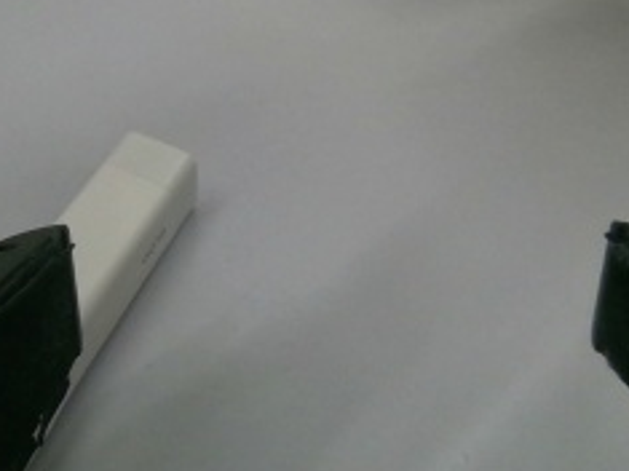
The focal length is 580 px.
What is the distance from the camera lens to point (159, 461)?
0.12 metres

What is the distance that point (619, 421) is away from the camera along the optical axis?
141 mm

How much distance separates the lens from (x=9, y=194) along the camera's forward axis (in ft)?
0.49

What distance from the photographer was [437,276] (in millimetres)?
155

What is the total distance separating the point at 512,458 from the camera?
0.436 feet

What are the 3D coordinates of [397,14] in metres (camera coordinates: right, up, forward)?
(0.030, 0.081, 0.212)

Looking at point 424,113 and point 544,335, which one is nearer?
point 544,335

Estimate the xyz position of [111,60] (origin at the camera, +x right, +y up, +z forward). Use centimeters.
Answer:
(-6.5, 5.6, 17.9)

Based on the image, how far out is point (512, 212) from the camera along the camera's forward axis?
170mm

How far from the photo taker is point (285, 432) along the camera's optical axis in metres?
0.13

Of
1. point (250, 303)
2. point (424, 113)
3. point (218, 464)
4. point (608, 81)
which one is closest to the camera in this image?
point (218, 464)

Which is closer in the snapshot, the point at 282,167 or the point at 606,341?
the point at 606,341

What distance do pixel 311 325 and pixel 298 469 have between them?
3.3cm

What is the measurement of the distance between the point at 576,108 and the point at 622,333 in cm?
13.4

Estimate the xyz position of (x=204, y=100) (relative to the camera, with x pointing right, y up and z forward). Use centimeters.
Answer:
(-3.4, 4.2, 17.6)

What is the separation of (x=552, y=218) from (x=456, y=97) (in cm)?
5.0

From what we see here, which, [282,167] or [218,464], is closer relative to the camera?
[218,464]

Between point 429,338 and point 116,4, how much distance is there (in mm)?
150

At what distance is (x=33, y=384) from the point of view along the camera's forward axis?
0.247ft

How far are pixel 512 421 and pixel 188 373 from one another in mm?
75

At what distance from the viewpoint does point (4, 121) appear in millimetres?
160

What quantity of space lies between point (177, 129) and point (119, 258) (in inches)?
2.31

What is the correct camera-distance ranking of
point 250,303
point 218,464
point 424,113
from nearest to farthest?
point 218,464 → point 250,303 → point 424,113
